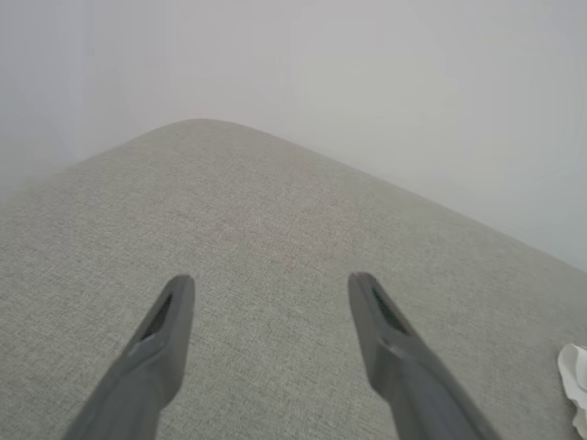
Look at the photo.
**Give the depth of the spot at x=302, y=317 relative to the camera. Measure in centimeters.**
23.8 cm

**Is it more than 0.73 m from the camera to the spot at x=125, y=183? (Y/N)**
N

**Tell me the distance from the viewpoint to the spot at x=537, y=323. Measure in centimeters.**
30.2 cm

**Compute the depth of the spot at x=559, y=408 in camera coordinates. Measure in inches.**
9.3 in

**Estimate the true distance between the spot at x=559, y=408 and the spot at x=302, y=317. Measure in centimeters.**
17.4 cm

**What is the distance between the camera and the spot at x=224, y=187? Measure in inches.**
13.7 in

